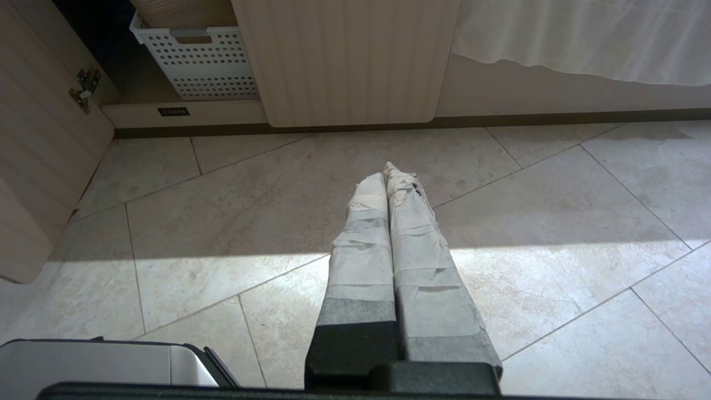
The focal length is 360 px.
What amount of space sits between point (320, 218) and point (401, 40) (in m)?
0.40

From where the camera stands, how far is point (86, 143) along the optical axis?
808 mm

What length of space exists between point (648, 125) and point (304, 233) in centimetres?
93.4

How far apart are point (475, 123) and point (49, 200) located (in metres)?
0.98

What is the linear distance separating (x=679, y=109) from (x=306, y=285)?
1.02m

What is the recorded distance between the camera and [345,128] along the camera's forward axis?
0.94 m

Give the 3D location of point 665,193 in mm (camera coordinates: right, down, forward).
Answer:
(719, -22, 815)

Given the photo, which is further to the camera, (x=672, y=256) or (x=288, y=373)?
(x=672, y=256)

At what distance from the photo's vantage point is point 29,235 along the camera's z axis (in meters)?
0.68

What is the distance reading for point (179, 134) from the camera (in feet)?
3.07

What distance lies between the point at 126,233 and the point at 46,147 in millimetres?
226

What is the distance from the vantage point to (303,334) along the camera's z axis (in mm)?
673

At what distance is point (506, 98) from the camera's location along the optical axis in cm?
84.6

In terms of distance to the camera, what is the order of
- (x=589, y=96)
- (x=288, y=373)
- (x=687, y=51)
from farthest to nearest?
(x=589, y=96)
(x=687, y=51)
(x=288, y=373)

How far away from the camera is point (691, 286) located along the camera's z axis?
2.299 feet

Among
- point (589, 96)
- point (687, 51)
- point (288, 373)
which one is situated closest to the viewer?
point (288, 373)

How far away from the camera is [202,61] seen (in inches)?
31.68

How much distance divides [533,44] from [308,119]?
1.681 ft

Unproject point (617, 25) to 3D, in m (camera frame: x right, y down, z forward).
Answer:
(0.502, -0.338, 0.672)

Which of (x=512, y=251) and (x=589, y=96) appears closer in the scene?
(x=512, y=251)

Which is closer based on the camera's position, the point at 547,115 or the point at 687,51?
the point at 687,51

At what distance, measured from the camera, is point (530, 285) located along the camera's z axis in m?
0.71

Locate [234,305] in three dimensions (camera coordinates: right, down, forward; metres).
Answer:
(-0.238, 0.203, 0.705)
